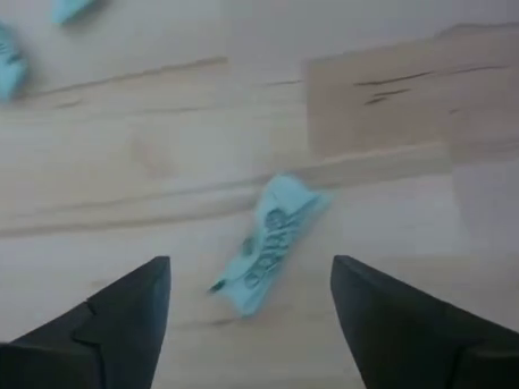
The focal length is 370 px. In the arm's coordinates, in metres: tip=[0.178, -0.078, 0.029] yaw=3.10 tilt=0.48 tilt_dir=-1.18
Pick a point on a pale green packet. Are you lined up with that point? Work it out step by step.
Pale green packet: pixel (290, 208)
Going straight down, the gripper lands at: (263, 260)
Gap right in the picture ≈ 0.011 m
Gap up in the picture ≈ 0.021 m
Picture right, in the arm's axes = (cos(yaw), sin(yaw)) = (cos(3.10), sin(3.10)) = (-0.999, 0.042)
Picture up, in the arm's axes = (-sin(yaw), cos(yaw)) = (-0.042, -0.999)
Move = gap right × picture right + gap up × picture up = 0.011 × (-0.999, 0.042) + 0.021 × (-0.042, -0.999) = (-0.012, -0.021) m
New position = tip + move = (0.178, -0.078) + (-0.012, -0.021) = (0.166, -0.099) m
Distance to move = √((-0.012)² + (-0.021)²) = 0.024 m
Lined up (within 0.02 m)? 0.024 ≥ 0.02, so no
